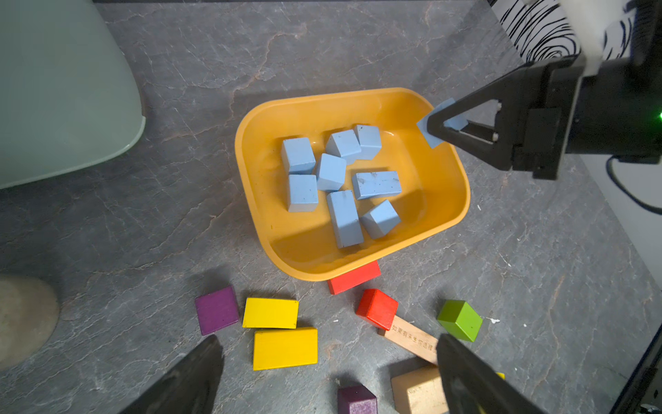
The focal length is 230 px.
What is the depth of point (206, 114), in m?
0.266
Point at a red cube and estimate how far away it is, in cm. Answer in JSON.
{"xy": [375, 307], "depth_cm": 23.5}
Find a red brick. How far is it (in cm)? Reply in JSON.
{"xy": [353, 280], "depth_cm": 25.2}
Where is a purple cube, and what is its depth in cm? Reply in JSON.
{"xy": [217, 311], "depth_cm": 19.3}
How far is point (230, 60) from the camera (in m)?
0.294
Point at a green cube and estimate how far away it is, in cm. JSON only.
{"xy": [459, 321], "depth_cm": 26.0}
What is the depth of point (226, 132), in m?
0.268
